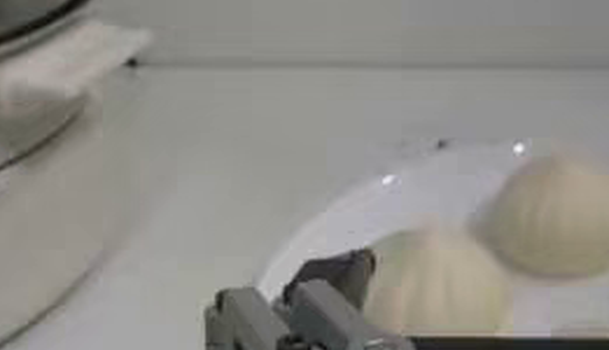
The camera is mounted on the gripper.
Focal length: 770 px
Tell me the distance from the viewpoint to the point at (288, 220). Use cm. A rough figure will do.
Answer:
Around 52 centimeters.
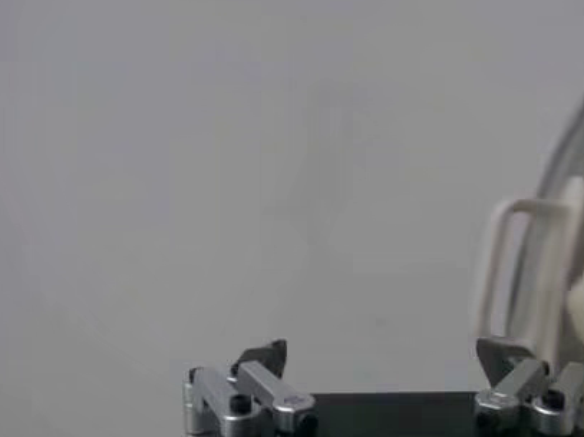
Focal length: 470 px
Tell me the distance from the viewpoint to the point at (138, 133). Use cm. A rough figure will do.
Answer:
Around 63 centimeters.
